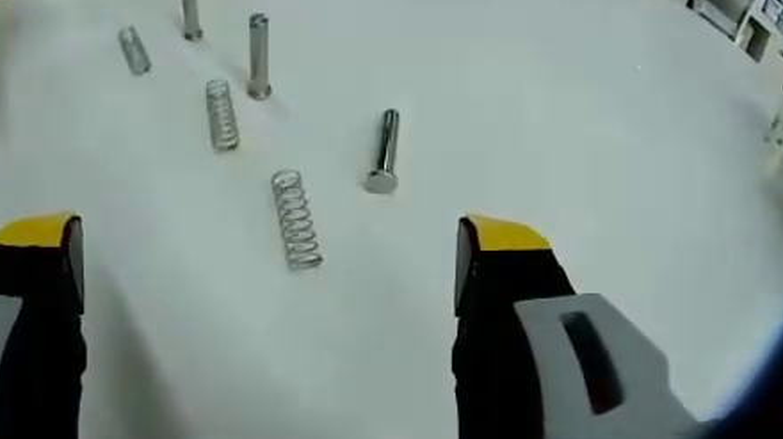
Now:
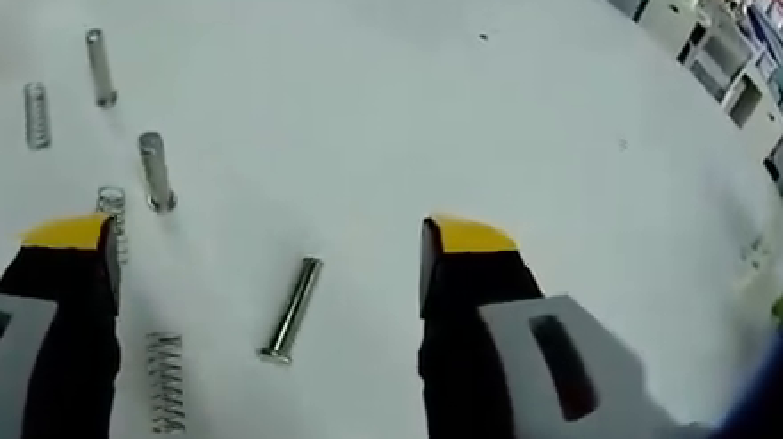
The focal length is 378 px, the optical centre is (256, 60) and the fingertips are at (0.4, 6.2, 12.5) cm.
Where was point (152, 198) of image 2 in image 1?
[249, 89]
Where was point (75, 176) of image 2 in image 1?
[173, 92]
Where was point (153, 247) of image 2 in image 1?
[255, 128]
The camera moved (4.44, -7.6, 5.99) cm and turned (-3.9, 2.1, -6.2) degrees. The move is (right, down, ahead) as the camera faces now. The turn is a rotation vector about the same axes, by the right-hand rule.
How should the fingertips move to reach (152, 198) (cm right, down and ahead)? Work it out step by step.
In image 1: (249, 89)
Lens distortion: too large to triangulate
Estimated depth ≈ 19.1 cm
Right of the camera ≈ -5.7 cm
Down from the camera ≈ 7.5 cm
From the fingertips = (right, down, depth) − fingertips = (-5.7, 7.5, 19.1) − (0.4, 6.2, 12.5) = (-6.1, 1.3, 6.6) cm
If I closed now, would that point be between the fingertips? no
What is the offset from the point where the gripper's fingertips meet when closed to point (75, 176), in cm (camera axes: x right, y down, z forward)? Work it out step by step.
In image 1: (173, 92)
Lens distortion: too large to triangulate
Estimated depth ≈ 20.4 cm
Right of the camera ≈ -11.0 cm
Down from the camera ≈ 7.1 cm
From the fingertips = (right, down, depth) − fingertips = (-11.0, 7.1, 20.4) − (0.4, 6.2, 12.5) = (-11.4, 0.9, 7.9) cm
If I closed now, would that point be between the fingertips? no
